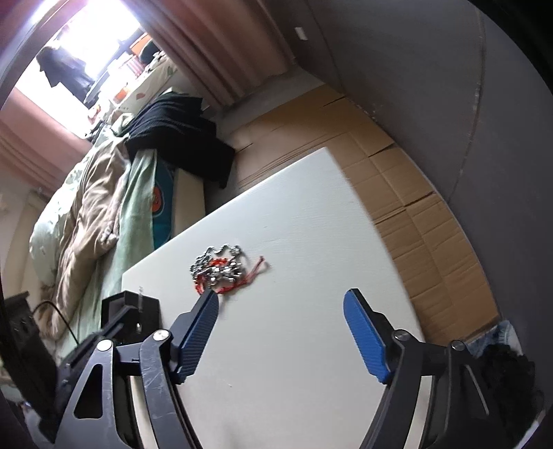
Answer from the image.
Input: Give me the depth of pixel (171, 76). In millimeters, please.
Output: around 1036 mm
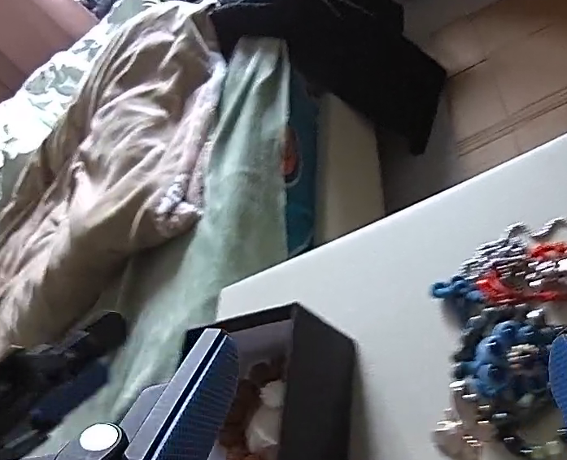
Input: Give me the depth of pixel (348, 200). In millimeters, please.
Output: around 774 mm
